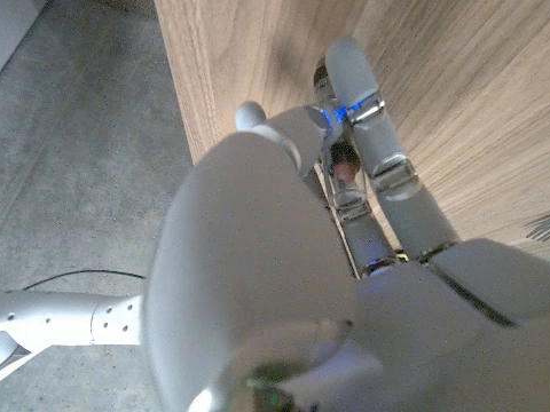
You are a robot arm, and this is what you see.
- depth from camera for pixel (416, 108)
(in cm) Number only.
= 16.8
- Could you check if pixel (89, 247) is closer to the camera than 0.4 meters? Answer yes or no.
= No.
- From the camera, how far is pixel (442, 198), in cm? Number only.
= 25.1
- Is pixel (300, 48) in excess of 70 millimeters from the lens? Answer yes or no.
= Yes.
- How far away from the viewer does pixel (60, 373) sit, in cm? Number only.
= 63.7
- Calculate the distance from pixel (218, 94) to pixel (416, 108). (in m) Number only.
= 0.136
